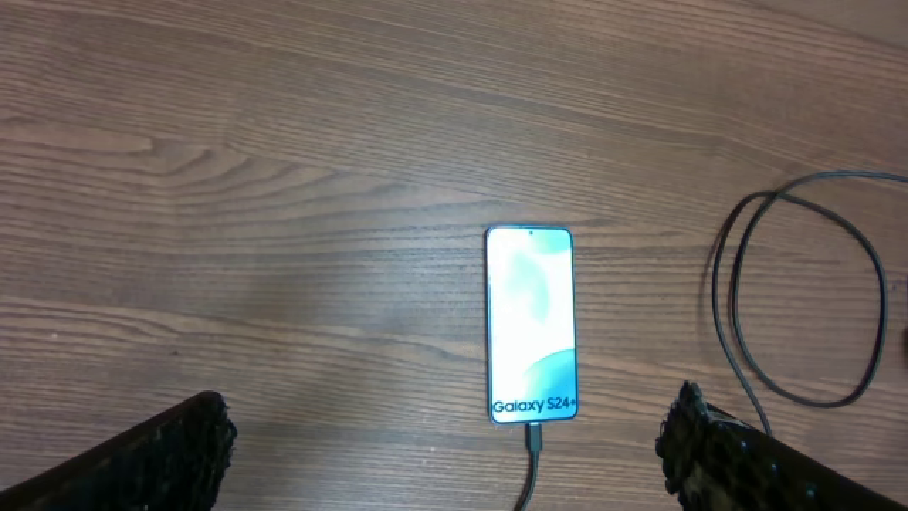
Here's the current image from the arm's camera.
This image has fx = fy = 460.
Operator: Width across the phone, please.
Robot: 7.3 cm
Operator: If you measured the phone with a tape, what would you get along its longest side?
Robot: 15.6 cm
Operator: How much distance separates the camera from the connector?
Robot: 36.6 cm
Operator: What is the distance between the camera and the phone?
Robot: 37.4 cm
